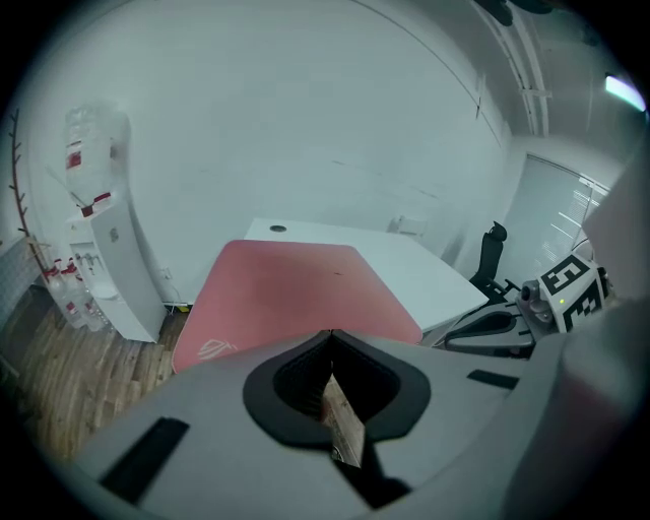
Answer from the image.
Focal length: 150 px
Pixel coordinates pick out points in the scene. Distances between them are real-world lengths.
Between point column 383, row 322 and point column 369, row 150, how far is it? roughly 88.9 cm
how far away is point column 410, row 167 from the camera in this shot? Estimated at 89.5 cm.
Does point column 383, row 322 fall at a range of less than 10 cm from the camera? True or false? False
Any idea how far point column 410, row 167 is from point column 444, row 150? That's roughly 42.5 cm.
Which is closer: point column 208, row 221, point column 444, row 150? It looks like point column 208, row 221 is nearer.
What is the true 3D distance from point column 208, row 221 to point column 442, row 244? Roughly 213.0 cm.
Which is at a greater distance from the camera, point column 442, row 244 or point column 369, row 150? That's point column 442, row 244.
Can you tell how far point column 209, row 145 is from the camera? About 49.5 cm from the camera.
